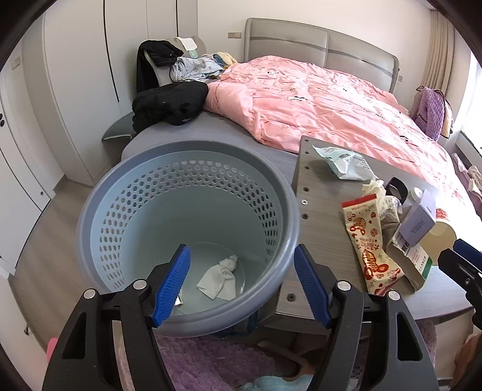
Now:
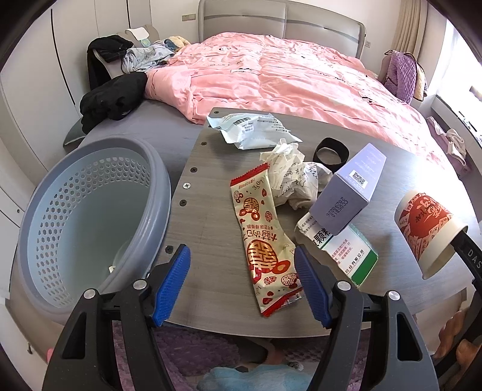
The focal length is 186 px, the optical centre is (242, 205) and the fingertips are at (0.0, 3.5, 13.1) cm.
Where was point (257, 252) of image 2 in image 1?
[368, 257]
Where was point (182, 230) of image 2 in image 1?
[307, 239]
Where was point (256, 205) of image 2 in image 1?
[363, 224]
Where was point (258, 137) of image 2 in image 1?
[351, 171]
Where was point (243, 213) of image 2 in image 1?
[353, 229]
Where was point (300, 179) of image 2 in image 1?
[391, 207]
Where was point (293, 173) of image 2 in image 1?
[385, 202]
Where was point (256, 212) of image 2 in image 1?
[362, 229]
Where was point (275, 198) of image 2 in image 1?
[379, 219]
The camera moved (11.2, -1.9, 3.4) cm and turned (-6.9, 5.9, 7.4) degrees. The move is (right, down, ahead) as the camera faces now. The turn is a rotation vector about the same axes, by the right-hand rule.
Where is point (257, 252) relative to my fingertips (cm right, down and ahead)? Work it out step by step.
Match in image 1: (368, 257)
Lens distortion: too large to triangulate
Depth by eye: about 14.6 cm
Right of the camera = (x - centre x) * depth / focal length = (257 - 242) * 14.6 / 186 = 1.2 cm
Down from the camera = (y - centre y) * depth / focal length = (252 - 205) * 14.6 / 186 = 3.7 cm
Offset = (right, down, depth) - fingertips = (1.2, 3.7, 14.6) - (0.0, 3.5, 13.1) = (1.2, 0.2, 1.5) cm
Would the fingertips close on that exact spot? maybe
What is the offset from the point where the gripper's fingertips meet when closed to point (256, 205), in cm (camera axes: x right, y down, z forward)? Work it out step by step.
Match in image 1: (363, 224)
Lens distortion: too large to triangulate
Depth by eye: about 16.6 cm
Right of the camera = (x - centre x) * depth / focal length = (256 - 242) * 16.6 / 186 = 1.2 cm
Down from the camera = (y - centre y) * depth / focal length = (205 - 205) * 16.6 / 186 = 0.0 cm
Offset = (right, down, depth) - fingertips = (1.2, 0.0, 16.6) - (0.0, 3.5, 13.1) = (1.2, -3.5, 3.5) cm
Would the fingertips close on that exact spot? no
